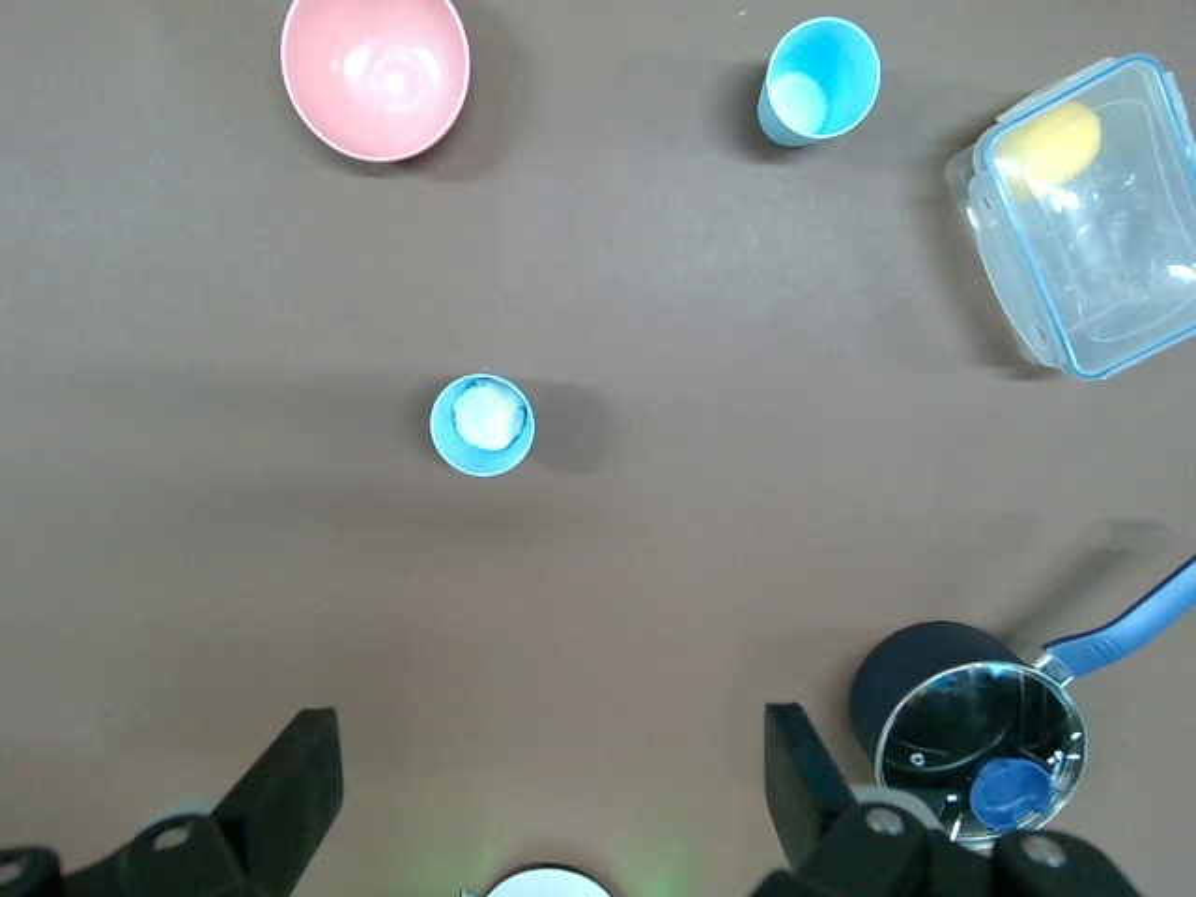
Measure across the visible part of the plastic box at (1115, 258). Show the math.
Real size ~ 20.8 cm
Edge pixels: (1043, 90), (1156, 351)
Size in the image = sqrt((1156 - 1043)**2 + (351 - 90)**2) = 284 px
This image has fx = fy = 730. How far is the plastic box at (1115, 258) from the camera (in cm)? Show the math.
Distance = focal length * real size / size in the image = 730 * 20.8 / 284 = 53.5 cm
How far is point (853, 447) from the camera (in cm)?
61.9
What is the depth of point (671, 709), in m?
0.672
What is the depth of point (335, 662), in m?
0.663
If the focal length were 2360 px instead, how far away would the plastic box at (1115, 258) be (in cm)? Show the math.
Distance = focal length * real size / size in the image = 2360 * 20.8 / 284 = 172.8 cm
